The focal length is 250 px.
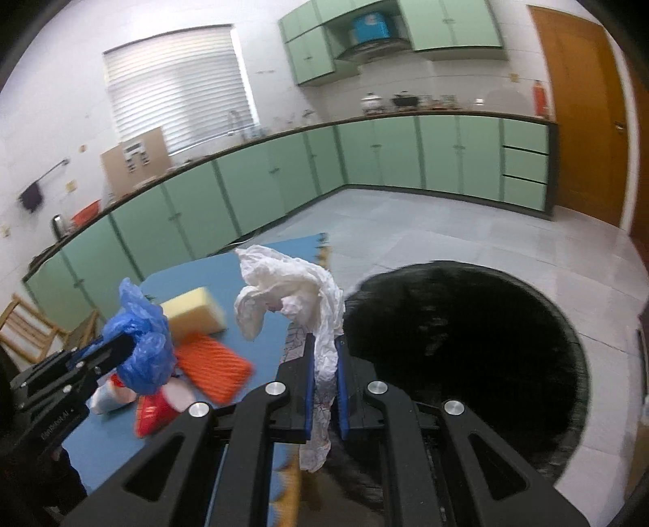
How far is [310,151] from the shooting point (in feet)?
7.296

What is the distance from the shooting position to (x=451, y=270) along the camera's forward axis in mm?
337

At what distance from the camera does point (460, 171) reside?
1.711 metres

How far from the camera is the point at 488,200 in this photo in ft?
5.460

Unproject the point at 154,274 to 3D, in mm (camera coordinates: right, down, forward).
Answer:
(-527, -3, 640)

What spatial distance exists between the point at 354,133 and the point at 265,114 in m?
1.021

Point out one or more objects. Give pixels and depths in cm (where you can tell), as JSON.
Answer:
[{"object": "blue bag", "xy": [142, 341], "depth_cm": 13.2}, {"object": "wooden chair", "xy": [29, 328]}, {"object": "black-lined bin", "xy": [467, 345], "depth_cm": 35.4}, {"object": "mat", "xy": [264, 349], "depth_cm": 31.9}, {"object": "crumpled white paper", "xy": [284, 284], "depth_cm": 12.4}]

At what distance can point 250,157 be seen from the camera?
1.818 metres

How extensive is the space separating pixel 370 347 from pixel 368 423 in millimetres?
285

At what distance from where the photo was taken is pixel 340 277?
131.8 cm

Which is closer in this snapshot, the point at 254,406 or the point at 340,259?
the point at 254,406

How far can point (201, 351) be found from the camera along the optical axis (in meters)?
0.313

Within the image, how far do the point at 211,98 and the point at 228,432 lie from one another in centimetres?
274.9

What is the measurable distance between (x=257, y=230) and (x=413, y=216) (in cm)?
130.7

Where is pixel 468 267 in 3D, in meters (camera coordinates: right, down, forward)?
(0.214, -0.012, 0.329)

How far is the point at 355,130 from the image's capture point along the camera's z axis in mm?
2199

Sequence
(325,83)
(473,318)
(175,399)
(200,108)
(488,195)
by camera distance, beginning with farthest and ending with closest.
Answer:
(325,83), (200,108), (488,195), (473,318), (175,399)

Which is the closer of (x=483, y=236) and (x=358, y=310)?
(x=358, y=310)
